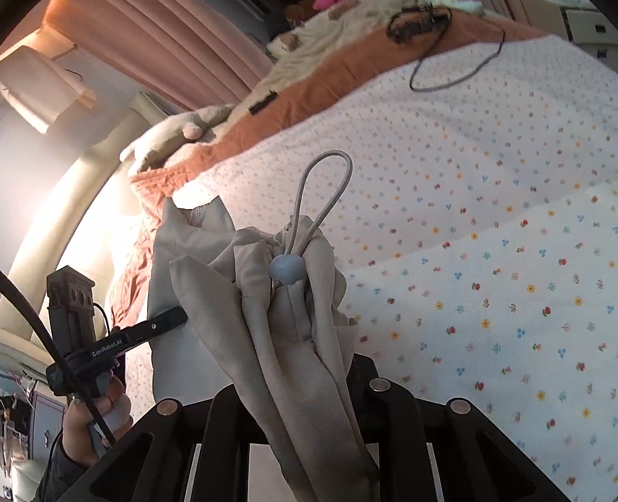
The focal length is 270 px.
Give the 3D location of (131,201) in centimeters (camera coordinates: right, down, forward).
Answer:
(-98.8, -28.5, 128.1)

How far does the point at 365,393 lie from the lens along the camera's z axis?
79 mm

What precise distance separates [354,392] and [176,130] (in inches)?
50.15

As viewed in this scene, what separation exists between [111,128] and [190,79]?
0.663 m

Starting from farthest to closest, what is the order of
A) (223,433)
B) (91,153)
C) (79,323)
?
(91,153)
(79,323)
(223,433)

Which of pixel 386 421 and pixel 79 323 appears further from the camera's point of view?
pixel 79 323

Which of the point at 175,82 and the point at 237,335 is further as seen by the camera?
the point at 175,82

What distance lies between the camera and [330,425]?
0.220 ft

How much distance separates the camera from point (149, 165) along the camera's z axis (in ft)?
3.307

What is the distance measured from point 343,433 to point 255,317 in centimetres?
4.6

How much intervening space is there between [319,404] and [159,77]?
1.878 metres

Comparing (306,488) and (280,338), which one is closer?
(306,488)

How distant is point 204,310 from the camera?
0.083 metres

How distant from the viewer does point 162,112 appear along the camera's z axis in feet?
5.048

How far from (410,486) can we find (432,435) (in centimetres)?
2.7

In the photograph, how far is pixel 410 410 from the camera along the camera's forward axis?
0.066m

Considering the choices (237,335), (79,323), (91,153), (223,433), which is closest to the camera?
(223,433)

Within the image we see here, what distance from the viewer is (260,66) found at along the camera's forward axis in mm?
1190

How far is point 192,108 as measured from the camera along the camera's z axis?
143.6 centimetres

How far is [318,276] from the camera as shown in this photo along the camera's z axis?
0.098m

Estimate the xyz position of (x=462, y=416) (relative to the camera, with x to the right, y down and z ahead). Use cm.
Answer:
(4.5, 4.8, 6.0)

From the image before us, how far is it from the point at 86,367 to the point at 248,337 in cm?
18.0

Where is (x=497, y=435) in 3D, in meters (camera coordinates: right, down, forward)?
(0.052, 0.050, 0.048)
